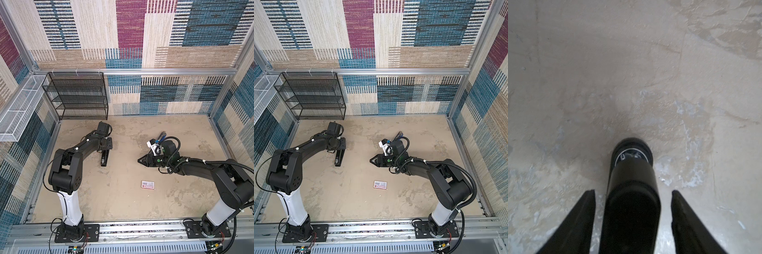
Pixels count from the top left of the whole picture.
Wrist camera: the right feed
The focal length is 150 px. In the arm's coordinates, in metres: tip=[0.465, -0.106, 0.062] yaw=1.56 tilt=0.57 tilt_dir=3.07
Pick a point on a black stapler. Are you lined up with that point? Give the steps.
Black stapler: pixel (632, 193)
Going straight down, the gripper lands at: (630, 200)
Offset right in the image ≈ 0.000 m
Offset up in the image ≈ 0.013 m
Image right, in the arm's axes = (cos(yaw), sin(yaw)) = (cos(1.56), sin(1.56)) = (0.011, 1.000)
Image up, in the arm's axes = (-sin(yaw), cos(yaw)) = (-1.000, 0.011)
Move = offset right * image right + offset up * image up = 0.000 * (0.011, 1.000) + 0.013 * (-1.000, 0.011) = (-0.013, 0.000) m
Target = tip + move = (0.465, -0.106) + (-0.013, 0.000) = (0.452, -0.106) m
Distance to move = sqrt((-0.013)^2 + 0.000^2) = 0.013 m
Lined up (within 0.02 m)? 0.013 < 0.02, so yes
